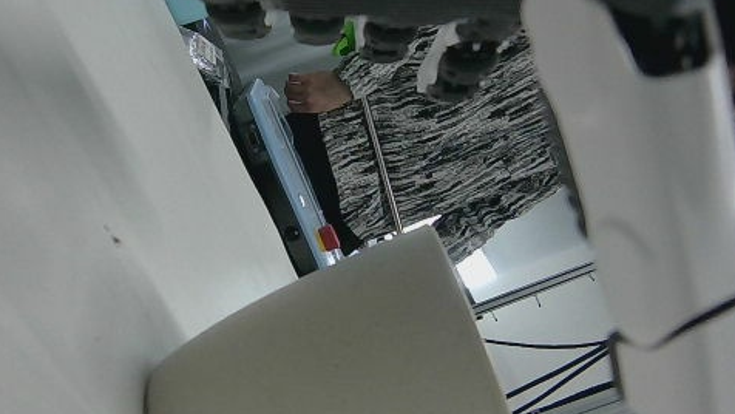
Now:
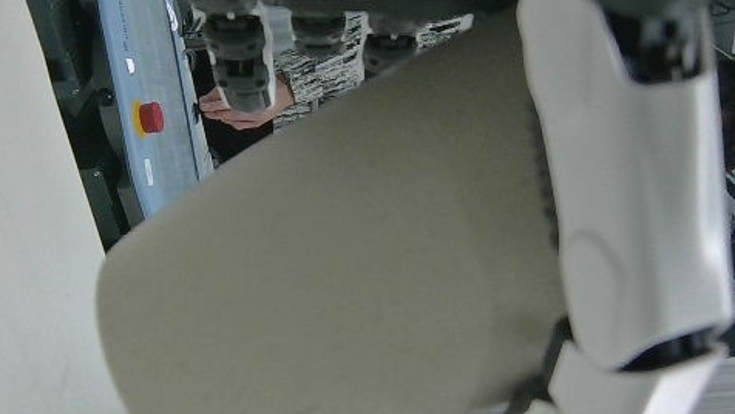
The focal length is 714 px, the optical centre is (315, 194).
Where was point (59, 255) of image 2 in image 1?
hidden
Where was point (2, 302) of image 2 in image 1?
out of view
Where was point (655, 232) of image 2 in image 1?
moved
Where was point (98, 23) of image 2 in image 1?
[273, 176]
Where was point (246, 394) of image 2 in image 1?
out of view
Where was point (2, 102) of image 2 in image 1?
hidden
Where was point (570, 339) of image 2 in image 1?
on the gripper
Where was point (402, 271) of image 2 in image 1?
out of view
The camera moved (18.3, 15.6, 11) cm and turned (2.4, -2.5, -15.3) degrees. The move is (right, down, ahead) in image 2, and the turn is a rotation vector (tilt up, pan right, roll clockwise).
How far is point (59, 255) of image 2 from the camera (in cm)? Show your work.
In image 1: hidden, so can't triangulate
Depth ≈ 52.0 cm
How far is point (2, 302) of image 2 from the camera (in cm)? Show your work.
In image 1: out of view, so can't triangulate
Depth ≈ 44.1 cm
